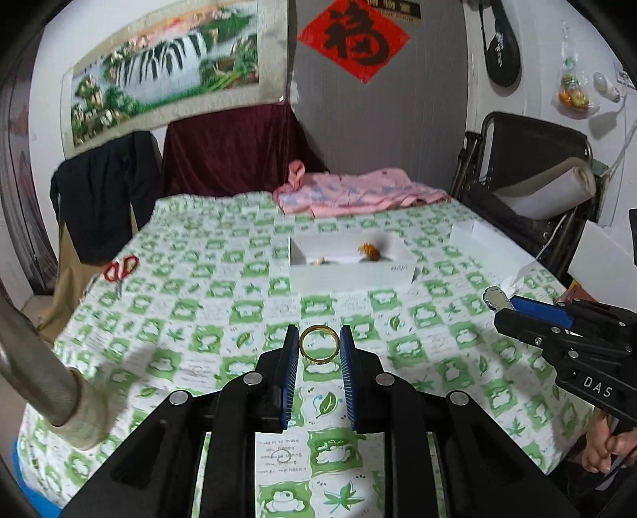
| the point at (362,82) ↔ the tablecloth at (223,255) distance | 83 cm |
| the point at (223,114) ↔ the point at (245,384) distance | 78 cm |
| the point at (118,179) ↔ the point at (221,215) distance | 56 cm |
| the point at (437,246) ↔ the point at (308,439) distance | 43 cm |
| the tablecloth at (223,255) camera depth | 43 cm |
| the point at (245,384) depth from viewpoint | 7 cm |
